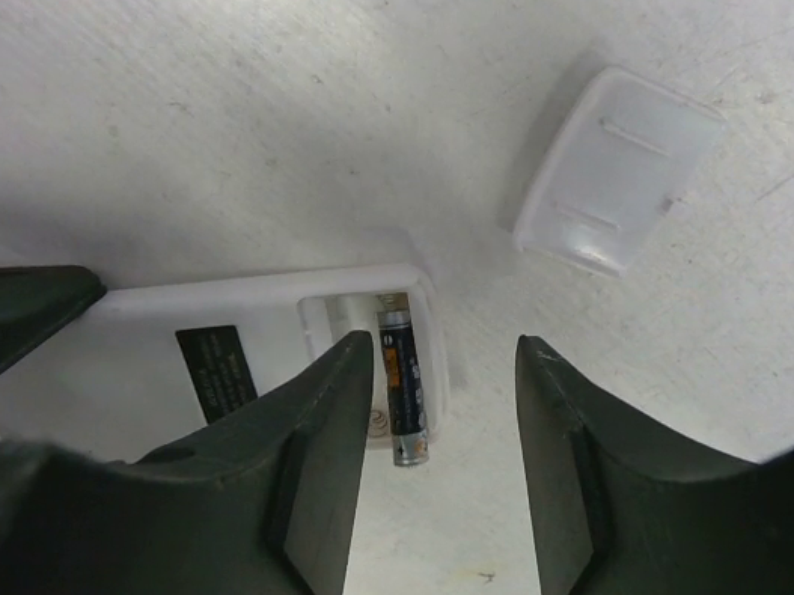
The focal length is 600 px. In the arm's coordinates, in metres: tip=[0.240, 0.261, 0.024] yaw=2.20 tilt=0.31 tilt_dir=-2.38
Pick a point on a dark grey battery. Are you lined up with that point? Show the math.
Dark grey battery: at (404, 387)
Where the gripper would land: (446, 297)
Error right in the image ≈ -0.010 m
Error up in the image ≈ -0.019 m
Image right, in the arm's axes = (cos(yaw), sin(yaw)) = (cos(2.20), sin(2.20)) = (-0.589, 0.808)
Image up, in the arm's axes = (-sin(yaw), cos(yaw)) = (-0.808, -0.589)
Move = error right · image right + error up · image up = -0.010 · (-0.589, 0.808) + (-0.019) · (-0.808, -0.589) = (0.021, 0.003) m
New position = tip + move = (0.240, 0.261) + (0.021, 0.003) = (0.261, 0.264) m
Length of the move = √(0.021² + 0.003²) = 0.021 m
Lined up (within 0.02 m)? 0.021 ≥ 0.02, so no
